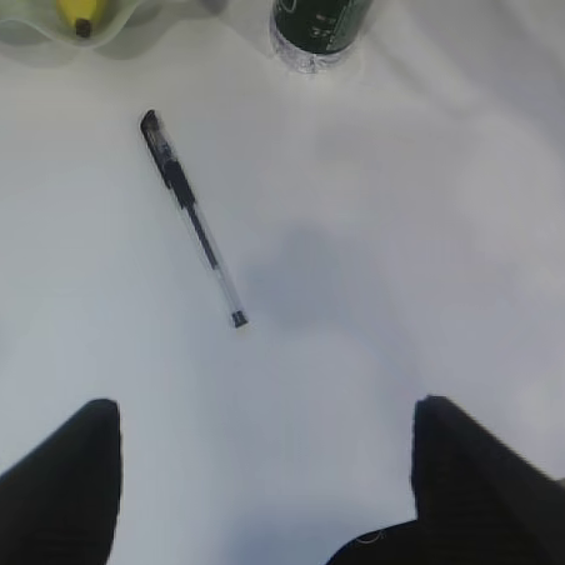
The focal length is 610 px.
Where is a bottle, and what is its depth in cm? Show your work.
Pixel: (313, 31)
Opposite edges: (271, 36), (356, 36)
Span in pixels = 356 − 271 = 85 px
True span ≈ 5.7 cm
Depth = focal length × true span / span in pixels = 610 × 5.7 / 85 = 40.9 cm
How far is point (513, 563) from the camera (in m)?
0.078
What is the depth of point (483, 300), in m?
0.405
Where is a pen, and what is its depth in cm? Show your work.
Pixel: (169, 165)
Opposite edges: (145, 115), (242, 325)
Span in pixels = √((242 − 145)² + (325 − 115)²) = 231 px
True span ≈ 14.9 cm
Depth = focal length × true span / span in pixels = 610 × 14.9 / 231 = 39.3 cm
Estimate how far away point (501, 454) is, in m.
0.094
